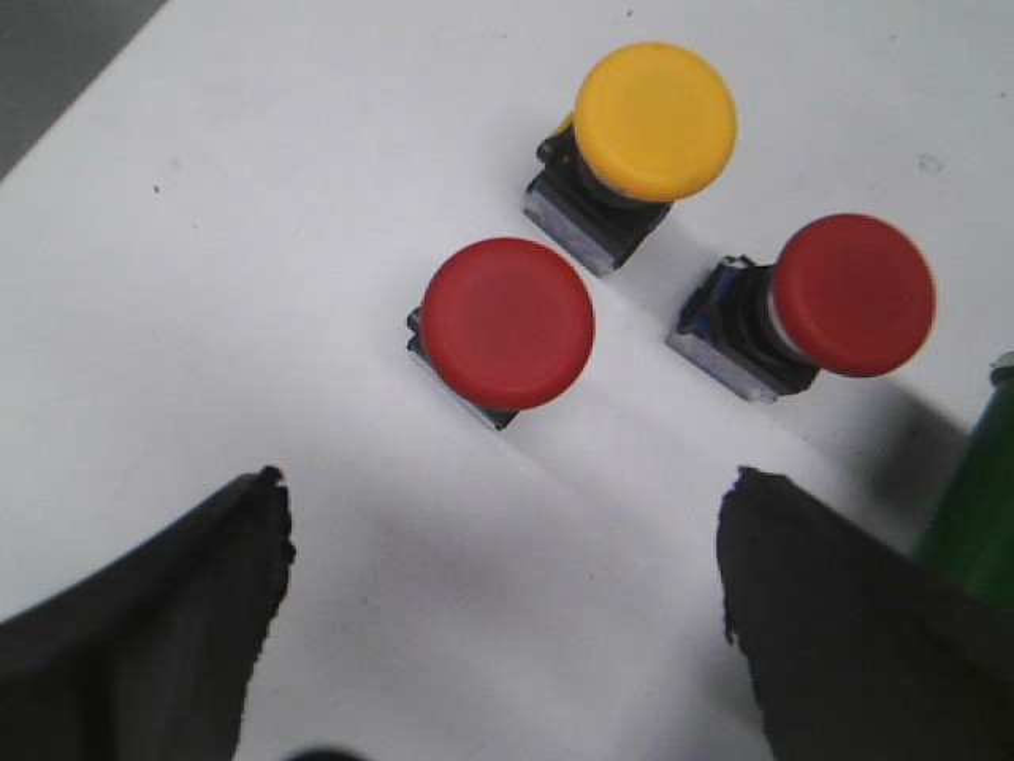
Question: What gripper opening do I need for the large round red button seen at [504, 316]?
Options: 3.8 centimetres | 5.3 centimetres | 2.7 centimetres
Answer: 3.8 centimetres

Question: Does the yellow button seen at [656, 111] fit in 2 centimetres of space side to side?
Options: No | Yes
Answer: No

